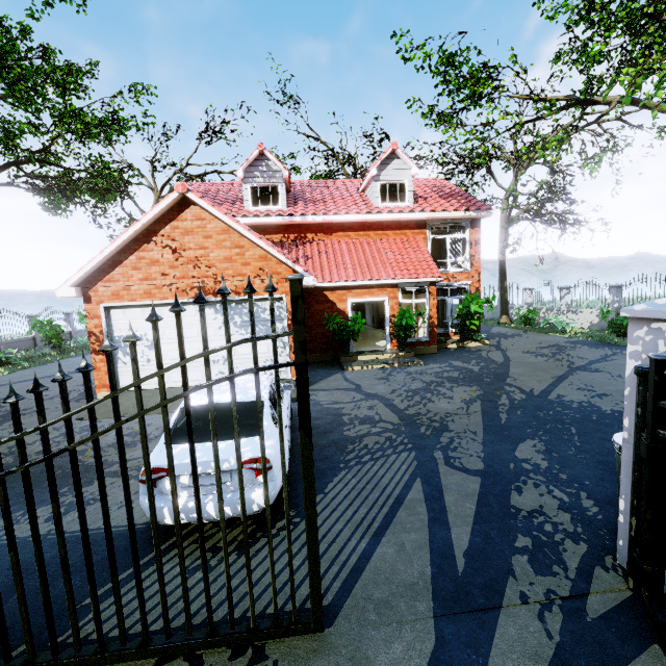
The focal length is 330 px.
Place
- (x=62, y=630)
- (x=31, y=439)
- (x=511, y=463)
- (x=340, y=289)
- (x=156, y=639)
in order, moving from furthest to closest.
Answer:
(x=340, y=289), (x=31, y=439), (x=511, y=463), (x=62, y=630), (x=156, y=639)

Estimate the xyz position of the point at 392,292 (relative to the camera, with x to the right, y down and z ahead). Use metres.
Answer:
(2.55, -1.71, 14.17)

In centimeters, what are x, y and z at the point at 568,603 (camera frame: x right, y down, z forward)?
(209, 239, 295)

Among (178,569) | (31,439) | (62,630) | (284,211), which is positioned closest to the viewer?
(62,630)

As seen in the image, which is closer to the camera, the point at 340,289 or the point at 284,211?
the point at 340,289

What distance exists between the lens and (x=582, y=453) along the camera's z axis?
549 cm

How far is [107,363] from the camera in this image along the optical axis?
2.36m

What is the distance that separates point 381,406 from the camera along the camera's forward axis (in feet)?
27.1

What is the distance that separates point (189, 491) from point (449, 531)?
3.01 m

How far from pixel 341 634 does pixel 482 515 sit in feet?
7.36

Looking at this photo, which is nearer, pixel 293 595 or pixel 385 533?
pixel 293 595

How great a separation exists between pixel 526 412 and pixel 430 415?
209 cm

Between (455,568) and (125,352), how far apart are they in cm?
978

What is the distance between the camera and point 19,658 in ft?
8.41

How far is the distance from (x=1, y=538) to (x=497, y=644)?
5.66 meters

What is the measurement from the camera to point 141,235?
30.4 ft

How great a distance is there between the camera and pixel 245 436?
4.29 m

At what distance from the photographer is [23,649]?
9.13 ft

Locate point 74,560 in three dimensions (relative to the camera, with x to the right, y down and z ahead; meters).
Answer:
(-2.90, 2.55, 3.74)

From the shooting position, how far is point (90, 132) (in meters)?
12.4

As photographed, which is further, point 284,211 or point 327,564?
point 284,211

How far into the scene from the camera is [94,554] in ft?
12.5

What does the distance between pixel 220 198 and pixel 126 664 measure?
17.2m
